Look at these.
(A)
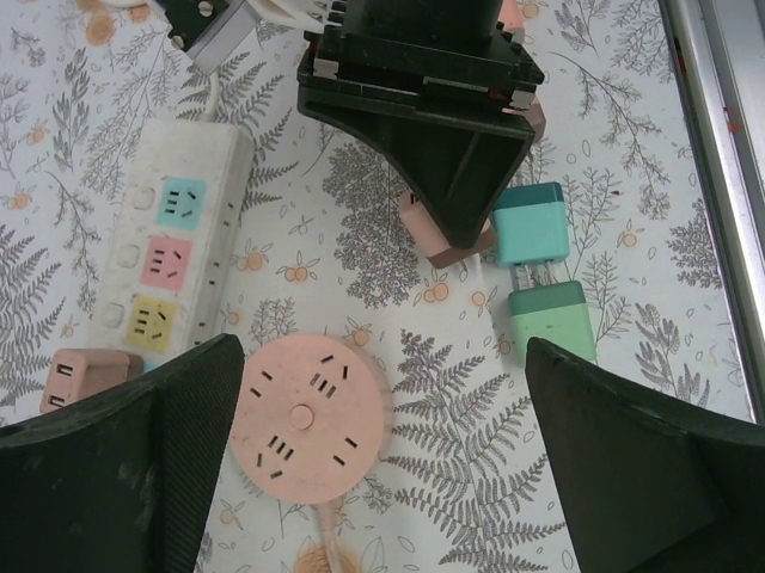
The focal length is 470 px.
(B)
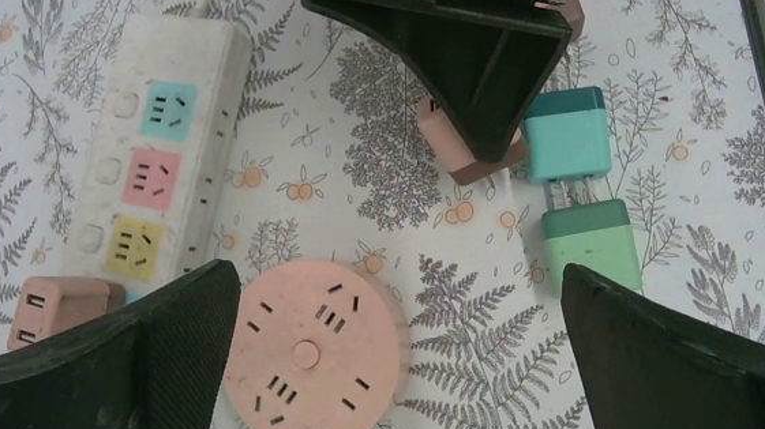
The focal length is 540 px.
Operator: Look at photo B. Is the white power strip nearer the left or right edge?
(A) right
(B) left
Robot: (B)
